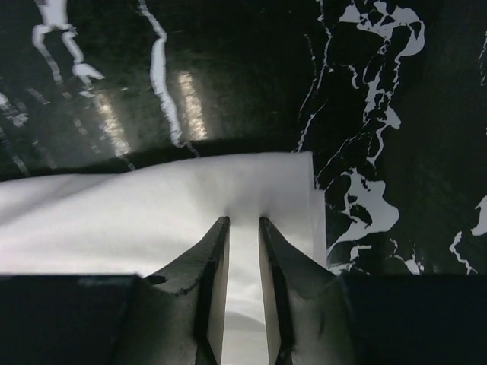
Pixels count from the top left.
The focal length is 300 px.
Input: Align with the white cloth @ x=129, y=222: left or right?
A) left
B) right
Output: A)
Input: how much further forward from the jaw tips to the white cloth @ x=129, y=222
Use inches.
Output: 0.4 in
